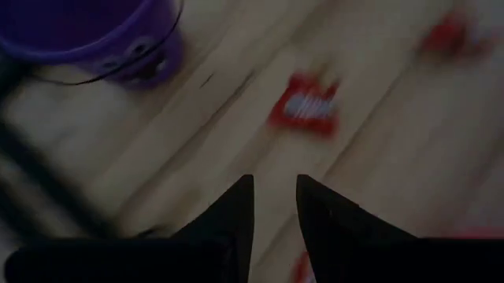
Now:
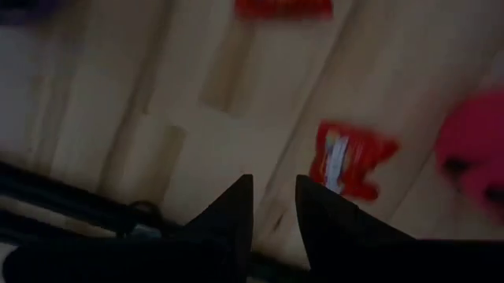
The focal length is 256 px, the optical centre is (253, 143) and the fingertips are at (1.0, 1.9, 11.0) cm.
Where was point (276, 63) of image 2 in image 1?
[287, 164]
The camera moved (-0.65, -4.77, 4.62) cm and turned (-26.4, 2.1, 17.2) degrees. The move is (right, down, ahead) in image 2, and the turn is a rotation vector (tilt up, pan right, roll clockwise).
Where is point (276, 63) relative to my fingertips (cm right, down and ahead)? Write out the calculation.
Same point in image 1: (287, 164)
Lens distortion: small
With the camera's turn undone = (287, 164) rotated by (26.4, -2.1, -17.2) degrees = (266, 32)
Disparity in y = 32 - 63 = -31 px
Pixels from centre = 32 - 143 = -111 px
Depth = (focal length * move down - pixels from centre * move ahead) / disparity = (256 * (-4.77) - (-111) * 4.62) / (-31) = (-1221.12 - (-512.82)) / (-31) = -708.3 / (-31) = 22.8 cm
Right of the camera = (x - centre x) * depth / focal length = (276 - 253) * 22.8 / 256 = 2.0 cm
Down from the camera = (y - centre y) * depth / focal length = (63 - 143) * 22.8 / 256 = -7.1 cm
From the fingertips = (right, down, depth) - fingertips = (2.0, -7.1, 22.8) - (1.0, 1.9, 11.0) = (1.0, -9.0, 11.8) cm
Would closing now pinch that exact spot? no
